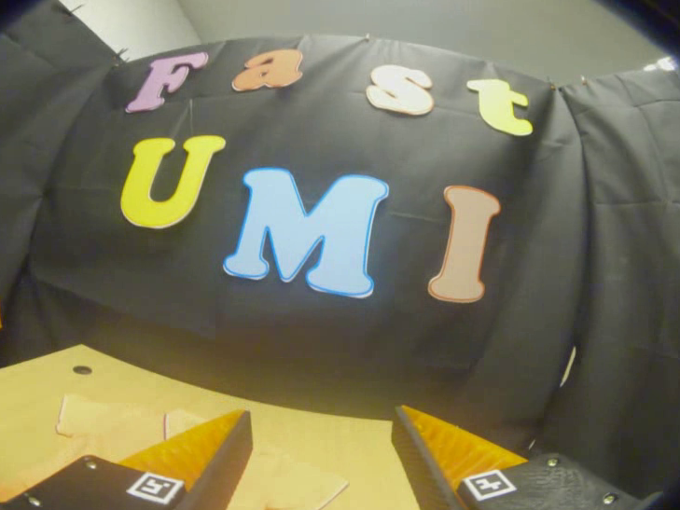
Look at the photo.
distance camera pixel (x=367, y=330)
660 millimetres
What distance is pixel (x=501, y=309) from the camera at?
668 millimetres
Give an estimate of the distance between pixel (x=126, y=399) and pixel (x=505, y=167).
1138 millimetres
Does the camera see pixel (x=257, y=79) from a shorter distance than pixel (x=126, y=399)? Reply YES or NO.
NO
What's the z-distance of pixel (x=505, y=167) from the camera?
691 millimetres
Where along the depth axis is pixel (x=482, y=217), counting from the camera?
664 millimetres
